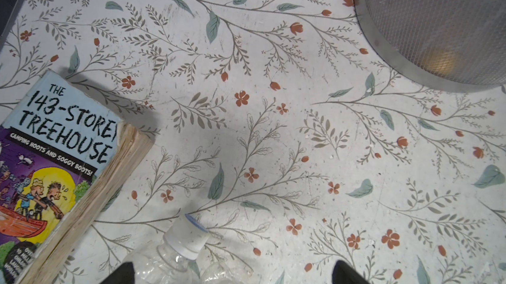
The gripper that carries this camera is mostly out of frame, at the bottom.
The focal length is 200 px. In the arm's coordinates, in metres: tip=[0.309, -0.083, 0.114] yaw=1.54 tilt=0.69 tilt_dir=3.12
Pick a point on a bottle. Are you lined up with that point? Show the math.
Bottle: pixel (165, 276)
Where the gripper would land if lowered straight down: (230, 240)
Error right in the picture ≈ -0.048 m
Error up in the picture ≈ -0.016 m
Picture right, in the arm's axes = (cos(yaw), sin(yaw)) = (cos(1.54), sin(1.54)) = (0.031, 1.000)
Picture up, in the arm's axes = (-sin(yaw), cos(yaw)) = (-1.000, 0.031)
Move = error right · picture right + error up · picture up = -0.048 · (0.031, 1.000) + (-0.016) · (-1.000, 0.031) = (0.015, -0.048) m
New position = tip + move = (0.309, -0.083) + (0.015, -0.048) = (0.324, -0.131) m
Length of the move = √(0.015² + (-0.048)²) = 0.050 m
Lined up (within 0.02 m)? 0.050 ≥ 0.02, so no
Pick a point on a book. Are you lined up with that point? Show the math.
Book: pixel (31, 191)
Where the gripper would land if lowered straight down: (230, 240)
Error right in the picture ≈ -0.174 m
Error up in the picture ≈ 0.043 m
Picture right, in the arm's axes = (cos(yaw), sin(yaw)) = (cos(1.54), sin(1.54)) = (0.031, 1.000)
Picture up, in the arm's axes = (-sin(yaw), cos(yaw)) = (-1.000, 0.031)
Move = error right · picture right + error up · picture up = -0.174 · (0.031, 1.000) + 0.043 · (-1.000, 0.031) = (-0.048, -0.173) m
New position = tip + move = (0.309, -0.083) + (-0.048, -0.173) = (0.261, -0.256) m
Length of the move = √((-0.048)² + (-0.173)²) = 0.180 m
Lined up (within 0.02 m)? 0.180 ≥ 0.02, so no
